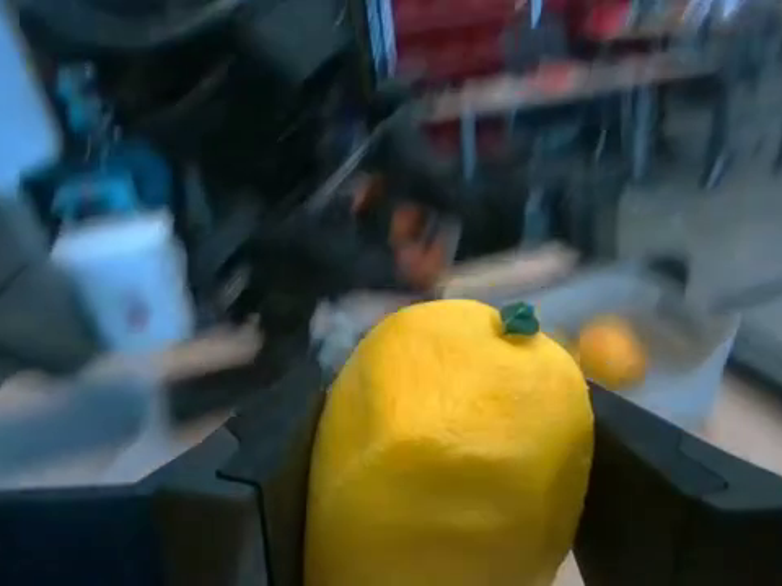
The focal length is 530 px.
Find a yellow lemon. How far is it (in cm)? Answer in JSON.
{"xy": [455, 433], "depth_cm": 7.1}
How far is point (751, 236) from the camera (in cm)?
257.4
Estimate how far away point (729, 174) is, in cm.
338.6
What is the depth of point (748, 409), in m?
0.422
